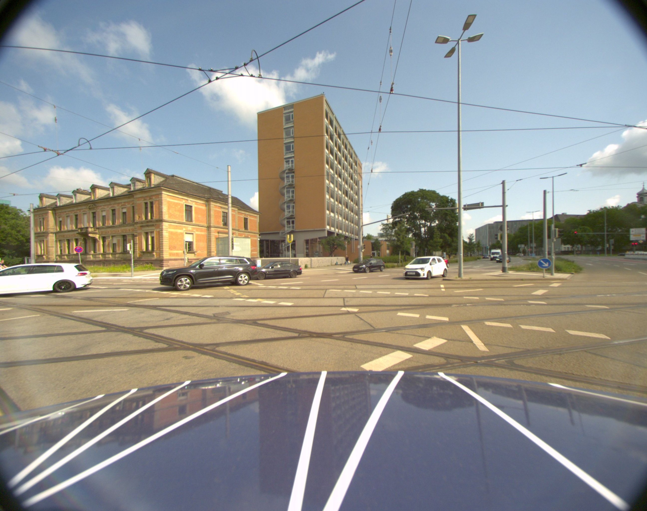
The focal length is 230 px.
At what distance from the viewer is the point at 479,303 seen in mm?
7375

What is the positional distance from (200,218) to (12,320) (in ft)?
103

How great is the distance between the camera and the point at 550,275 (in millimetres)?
16442

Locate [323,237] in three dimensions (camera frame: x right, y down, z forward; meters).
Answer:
(-0.24, -5.35, 59.04)

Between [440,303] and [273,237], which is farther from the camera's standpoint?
[273,237]

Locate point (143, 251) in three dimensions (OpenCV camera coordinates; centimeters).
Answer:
(-2470, -94, 3103)

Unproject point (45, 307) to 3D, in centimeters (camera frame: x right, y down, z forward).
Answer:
(-989, 175, 804)

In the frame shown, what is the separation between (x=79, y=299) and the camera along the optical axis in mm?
9579

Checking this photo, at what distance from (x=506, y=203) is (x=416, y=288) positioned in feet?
41.2

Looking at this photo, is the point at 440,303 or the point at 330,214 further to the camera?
the point at 330,214

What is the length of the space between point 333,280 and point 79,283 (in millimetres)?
13676

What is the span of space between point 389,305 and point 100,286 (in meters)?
17.7

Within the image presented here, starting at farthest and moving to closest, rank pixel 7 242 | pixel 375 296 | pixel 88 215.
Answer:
pixel 7 242 > pixel 88 215 > pixel 375 296

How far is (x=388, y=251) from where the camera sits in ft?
194

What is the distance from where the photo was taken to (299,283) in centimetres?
1422

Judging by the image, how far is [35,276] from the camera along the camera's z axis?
10.2 metres

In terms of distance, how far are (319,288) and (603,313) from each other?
930cm

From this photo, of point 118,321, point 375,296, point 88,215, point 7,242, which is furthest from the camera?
point 7,242

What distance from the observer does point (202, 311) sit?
716cm

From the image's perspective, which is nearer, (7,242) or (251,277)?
(251,277)

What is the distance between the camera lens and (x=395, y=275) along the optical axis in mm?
18876

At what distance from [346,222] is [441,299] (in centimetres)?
6028

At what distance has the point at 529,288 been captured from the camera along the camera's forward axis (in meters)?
10.5
